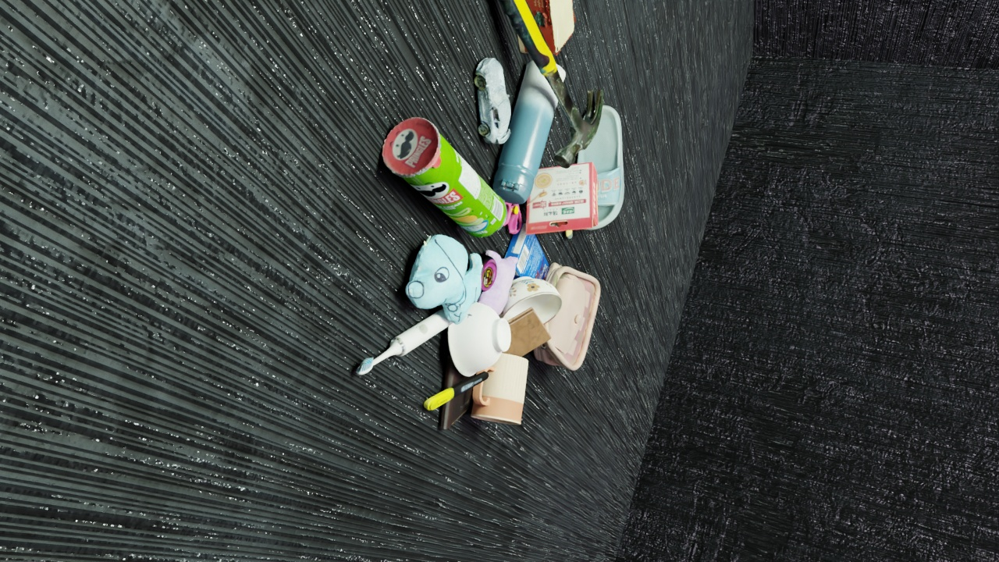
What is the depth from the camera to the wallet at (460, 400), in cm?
111.6
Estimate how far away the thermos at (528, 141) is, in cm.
110.8
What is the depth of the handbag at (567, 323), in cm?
136.7
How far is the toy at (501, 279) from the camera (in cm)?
114.1
